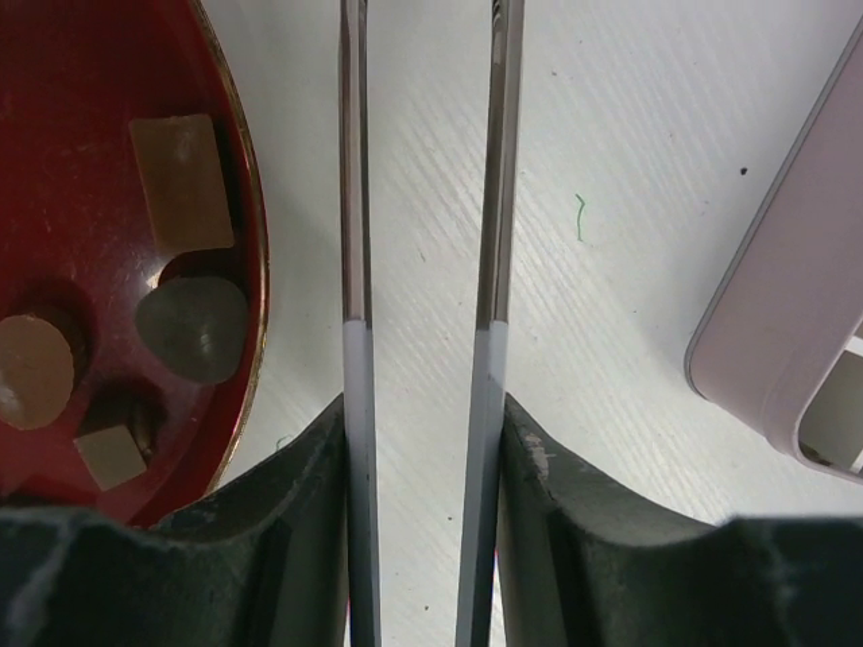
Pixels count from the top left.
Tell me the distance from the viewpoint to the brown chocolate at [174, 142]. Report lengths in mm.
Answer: approx. 152 mm
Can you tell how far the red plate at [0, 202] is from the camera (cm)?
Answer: approx. 16.2 cm
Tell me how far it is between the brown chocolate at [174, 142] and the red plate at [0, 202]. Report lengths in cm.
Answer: approx. 5.6 cm
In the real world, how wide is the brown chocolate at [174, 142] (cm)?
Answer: approx. 2.0 cm
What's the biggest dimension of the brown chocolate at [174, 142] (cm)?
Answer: approx. 3.5 cm
